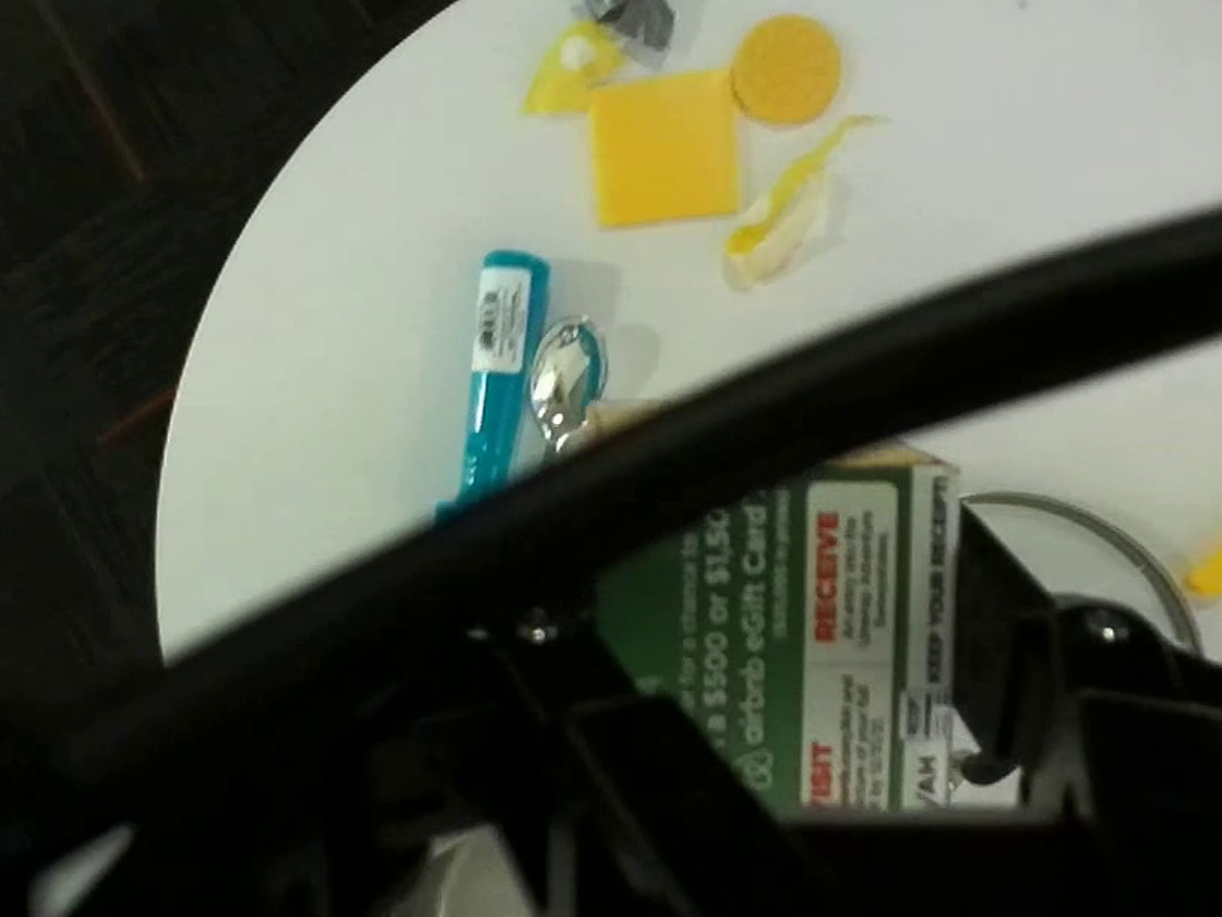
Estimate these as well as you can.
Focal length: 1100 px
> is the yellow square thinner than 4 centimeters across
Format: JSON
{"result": false}
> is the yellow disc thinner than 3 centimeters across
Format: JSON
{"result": false}
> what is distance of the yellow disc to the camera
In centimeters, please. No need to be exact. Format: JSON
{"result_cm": 48}
